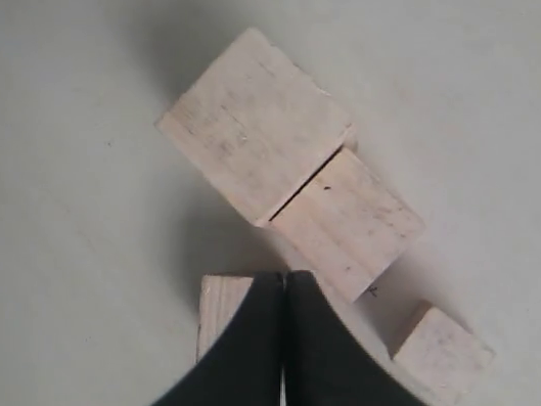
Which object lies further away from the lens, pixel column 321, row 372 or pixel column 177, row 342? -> pixel column 177, row 342
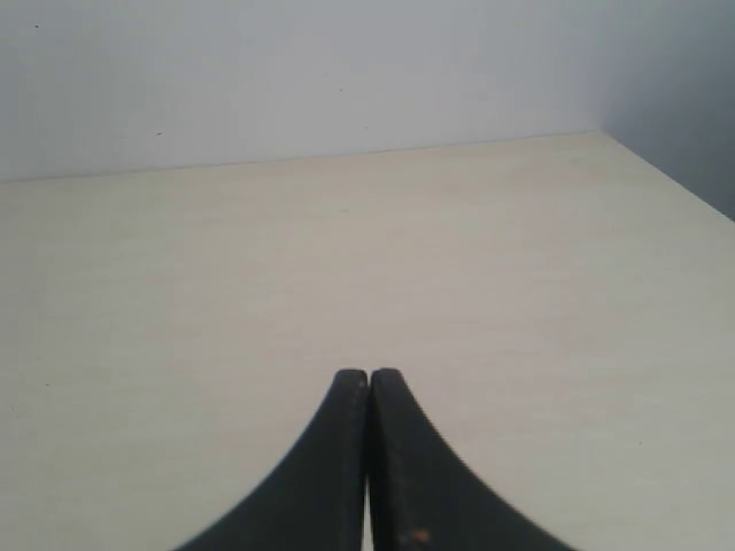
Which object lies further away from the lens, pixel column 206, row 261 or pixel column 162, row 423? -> pixel column 206, row 261
